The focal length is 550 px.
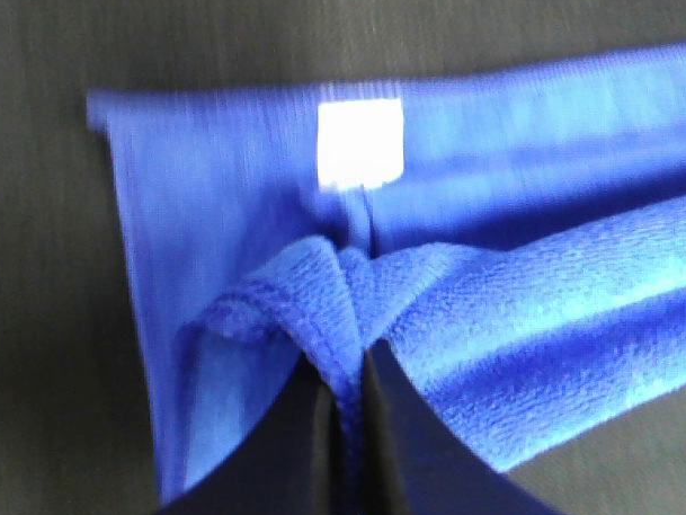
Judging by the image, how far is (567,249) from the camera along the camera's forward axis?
17.1 centimetres

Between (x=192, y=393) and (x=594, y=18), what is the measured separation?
0.565 ft

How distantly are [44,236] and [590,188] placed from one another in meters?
0.166

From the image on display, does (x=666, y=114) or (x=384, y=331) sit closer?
(x=384, y=331)

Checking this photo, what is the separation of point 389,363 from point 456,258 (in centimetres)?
6.9

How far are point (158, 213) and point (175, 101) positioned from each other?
0.030m

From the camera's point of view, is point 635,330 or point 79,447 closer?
point 79,447

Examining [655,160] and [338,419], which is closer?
[338,419]

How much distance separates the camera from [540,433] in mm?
169

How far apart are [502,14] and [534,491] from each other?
0.527 feet

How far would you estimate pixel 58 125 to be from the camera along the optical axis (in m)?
0.137

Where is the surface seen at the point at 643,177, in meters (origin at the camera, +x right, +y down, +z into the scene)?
(0.104, -0.028, 0.194)

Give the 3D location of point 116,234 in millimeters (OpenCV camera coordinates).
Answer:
(-59, -6, 144)

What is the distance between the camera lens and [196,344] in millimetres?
141

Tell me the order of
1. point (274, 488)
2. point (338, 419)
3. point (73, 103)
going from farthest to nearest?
point (73, 103), point (338, 419), point (274, 488)

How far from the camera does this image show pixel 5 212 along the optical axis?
0.135 meters

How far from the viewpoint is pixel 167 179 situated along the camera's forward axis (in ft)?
0.482

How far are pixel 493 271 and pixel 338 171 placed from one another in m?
0.055

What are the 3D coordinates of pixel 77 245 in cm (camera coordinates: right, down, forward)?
(-6.7, -0.3, 14.1)

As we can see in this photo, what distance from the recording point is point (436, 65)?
16.8cm

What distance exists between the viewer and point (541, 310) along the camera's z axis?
0.166m

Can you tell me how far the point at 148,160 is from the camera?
0.475 feet

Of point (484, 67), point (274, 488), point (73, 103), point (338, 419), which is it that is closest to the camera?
point (274, 488)
